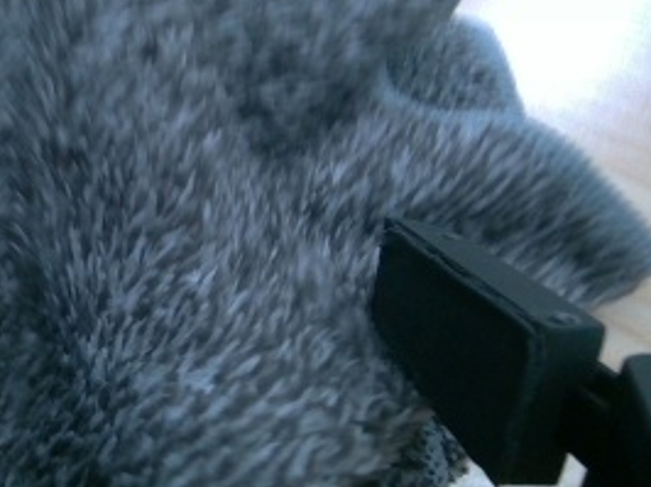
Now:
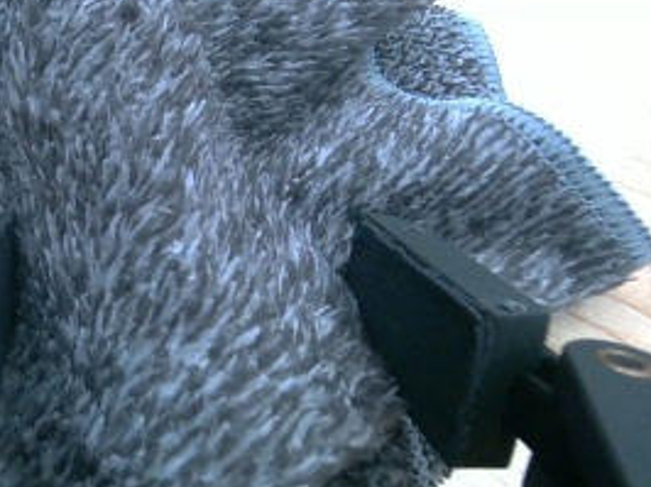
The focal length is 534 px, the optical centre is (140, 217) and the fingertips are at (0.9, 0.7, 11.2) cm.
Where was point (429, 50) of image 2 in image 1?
[441, 59]
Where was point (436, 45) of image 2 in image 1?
[448, 53]
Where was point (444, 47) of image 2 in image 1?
[456, 55]
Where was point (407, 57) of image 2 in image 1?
[420, 67]
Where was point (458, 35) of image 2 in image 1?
[470, 42]
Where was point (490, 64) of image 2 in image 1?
[504, 70]
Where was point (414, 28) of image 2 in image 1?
[426, 37]
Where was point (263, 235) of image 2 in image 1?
[277, 254]
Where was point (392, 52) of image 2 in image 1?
[405, 63]
